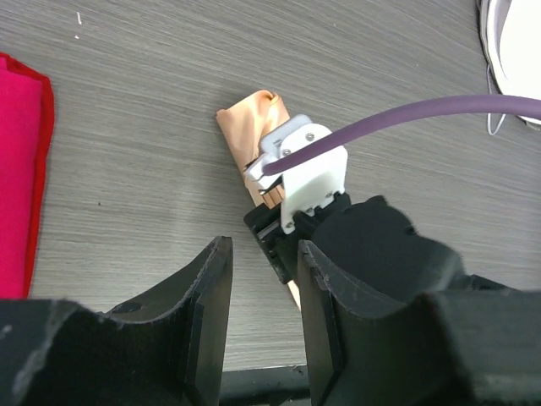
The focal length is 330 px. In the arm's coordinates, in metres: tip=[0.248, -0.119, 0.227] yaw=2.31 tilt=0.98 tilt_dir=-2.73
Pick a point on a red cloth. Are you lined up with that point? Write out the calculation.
Red cloth: pixel (27, 101)
Where the gripper would land if it went straight down: (173, 227)
Offset right in the image ≈ -0.121 m
Offset up in the image ≈ 0.103 m
Image right, in the arm's axes = (cos(yaw), sin(yaw)) = (cos(2.31), sin(2.31)) = (-0.674, 0.739)
Image up, in the arm's axes = (-sin(yaw), cos(yaw)) = (-0.739, -0.674)
Move = offset right × image right + offset up × image up = -0.121 × (-0.674, 0.739) + 0.103 × (-0.739, -0.674) = (0.005, -0.159) m
New position = tip + move = (0.248, -0.119) + (0.005, -0.159) = (0.253, -0.278) m
Length of the move = √(0.005² + (-0.159)²) = 0.159 m
Lined up (within 0.02 m)? 0.159 ≥ 0.02, so no
